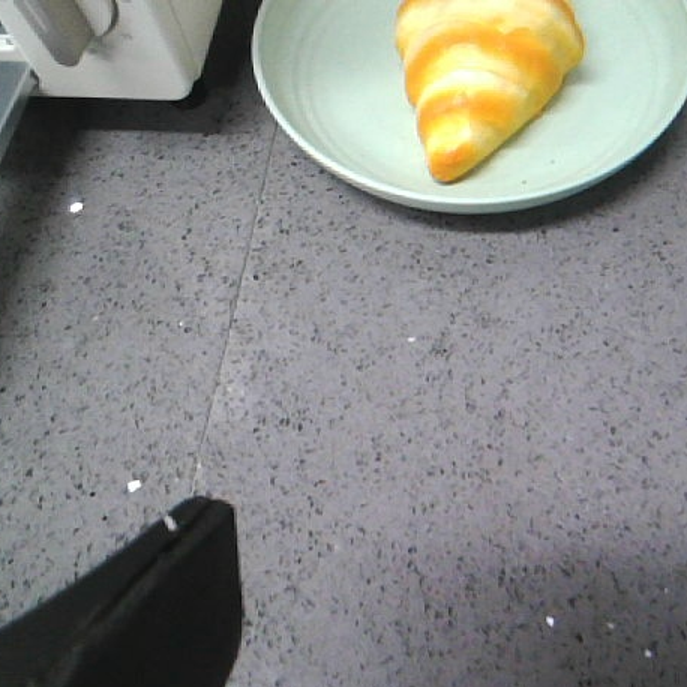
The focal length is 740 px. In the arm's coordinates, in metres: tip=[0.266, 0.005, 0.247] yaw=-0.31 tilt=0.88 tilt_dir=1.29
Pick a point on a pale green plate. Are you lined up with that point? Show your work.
Pale green plate: at (329, 75)
Going straight down, the gripper lands at: (487, 658)
Error right in the picture: about -0.065 m
Error up in the picture: about 0.252 m
Picture right, in the arm's axes = (cos(yaw), sin(yaw)) = (cos(-0.31), sin(-0.31)) = (0.952, -0.305)
Picture up, in the arm's axes = (-sin(yaw), cos(yaw)) = (0.305, 0.952)
Move = error right * picture right + error up * picture up = -0.065 * (0.952, -0.305) + 0.252 * (0.305, 0.952) = (0.015, 0.260) m
Target = tip + move = (0.266, 0.005) + (0.015, 0.260) = (0.281, 0.265) m
Length of the move = sqrt(0.015^2 + 0.260^2) = 0.260 m
Lined up (within 0.02 m)? 0.260 >= 0.02, so no
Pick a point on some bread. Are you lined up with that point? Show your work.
Bread: at (485, 60)
Going straight down, the gripper lands at: (487, 658)
Error right in the picture: about 0.008 m
Error up in the picture: about 0.221 m
Picture right, in the arm's axes = (cos(yaw), sin(yaw)) = (cos(-0.31), sin(-0.31)) = (0.952, -0.305)
Picture up, in the arm's axes = (-sin(yaw), cos(yaw)) = (0.305, 0.952)
Move = error right * picture right + error up * picture up = 0.008 * (0.952, -0.305) + 0.221 * (0.305, 0.952) = (0.075, 0.208) m
Target = tip + move = (0.266, 0.005) + (0.075, 0.208) = (0.341, 0.213) m
Length of the move = sqrt(0.075^2 + 0.208^2) = 0.221 m
Lined up (within 0.02 m)? 0.221 >= 0.02, so no
